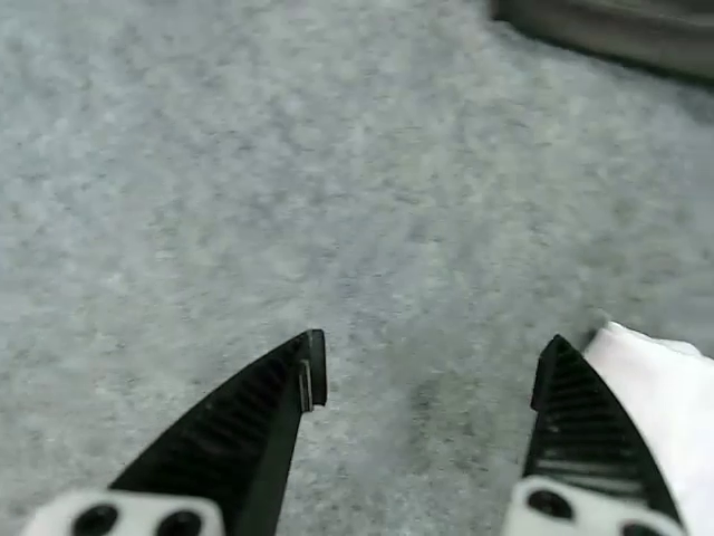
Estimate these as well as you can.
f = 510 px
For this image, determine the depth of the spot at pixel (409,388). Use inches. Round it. 7 inches
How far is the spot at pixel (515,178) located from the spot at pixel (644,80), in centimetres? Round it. 5 centimetres
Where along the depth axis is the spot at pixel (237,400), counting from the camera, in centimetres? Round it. 10 centimetres
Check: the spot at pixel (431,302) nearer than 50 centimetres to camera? Yes
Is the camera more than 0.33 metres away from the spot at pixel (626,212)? No
